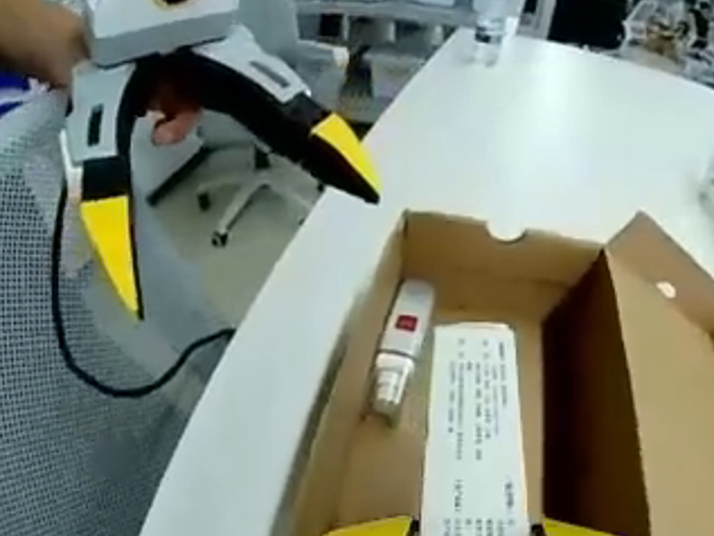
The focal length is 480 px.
(1) depth of the spot at column 514, row 370
(Unit: m) Format: JSON
Solution: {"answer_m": 0.140}
(2) Can you measure the spot at column 235, row 341 to the spot at column 690, row 343, in m? Format: JSON
Solution: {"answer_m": 0.359}
(3) Based on this photo, what's the distance between the spot at column 667, row 104 and the spot at column 426, row 338, in m? Format: JSON
Solution: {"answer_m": 1.041}
